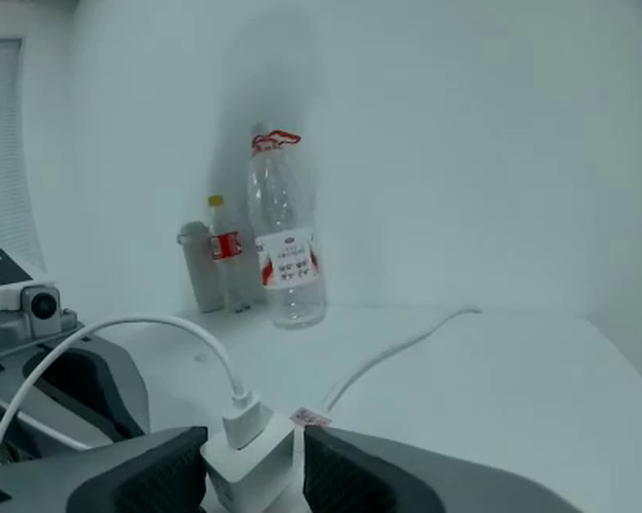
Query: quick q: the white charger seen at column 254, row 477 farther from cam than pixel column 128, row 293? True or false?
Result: false
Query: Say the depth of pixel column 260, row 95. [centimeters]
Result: 42.8
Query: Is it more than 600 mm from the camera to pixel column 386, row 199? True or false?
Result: false
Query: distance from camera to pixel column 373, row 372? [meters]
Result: 0.242
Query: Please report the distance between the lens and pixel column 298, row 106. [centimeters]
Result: 41.3
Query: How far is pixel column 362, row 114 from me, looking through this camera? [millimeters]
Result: 385
